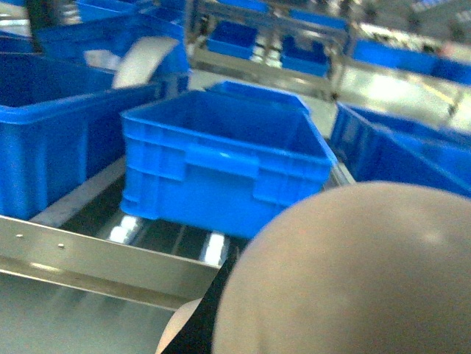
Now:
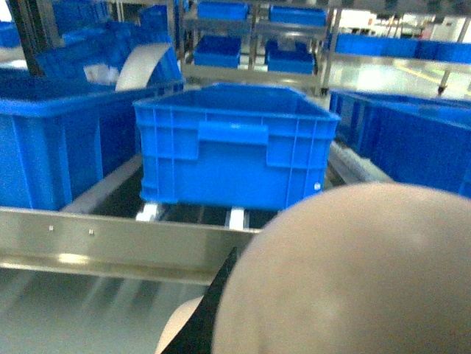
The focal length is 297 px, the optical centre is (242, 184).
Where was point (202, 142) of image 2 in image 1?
[190, 165]
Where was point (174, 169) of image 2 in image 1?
[158, 186]
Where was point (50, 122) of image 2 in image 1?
[28, 128]
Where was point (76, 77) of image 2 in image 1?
[77, 59]
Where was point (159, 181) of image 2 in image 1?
[141, 196]
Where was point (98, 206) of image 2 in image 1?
[73, 215]
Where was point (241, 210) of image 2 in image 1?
[222, 236]
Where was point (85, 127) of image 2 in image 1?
[70, 131]
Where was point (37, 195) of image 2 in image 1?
[9, 199]
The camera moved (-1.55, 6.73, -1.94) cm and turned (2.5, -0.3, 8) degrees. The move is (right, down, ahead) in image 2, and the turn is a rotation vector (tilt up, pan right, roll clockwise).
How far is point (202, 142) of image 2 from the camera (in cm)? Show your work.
Match in image 1: (190, 165)
Lens distortion: small
Corrected for the turn = (190, 165) rotated by (-2.5, 0.3, -8) degrees = (190, 185)
Disparity in y = 185 - 142 = 43 px
Pixels from centre = 185 - 184 = 1 px
Depth = (focal length × move down - pixels from centre × move ahead) / disparity = (297 × 6.73 - 1 × (-1.94)) / 43 = (1998.81 - (-1.94)) / 43 = 2000.75 / 43 = 46.5 cm
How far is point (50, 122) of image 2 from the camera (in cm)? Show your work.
Match in image 1: (28, 128)
Lens distortion: small
Corrected for the turn = (28, 128) rotated by (-2.5, 0.3, -8) degrees = (27, 171)
Disparity in y = 171 - 122 = 49 px
Pixels from centre = 171 - 184 = -13 px
Depth = (focal length × move down - pixels from centre × move ahead) / disparity = (297 × 6.73 - (-13) × (-1.94)) / 49 = (1998.81 - 25.22) / 49 = 1973.59 / 49 = 40.3 cm
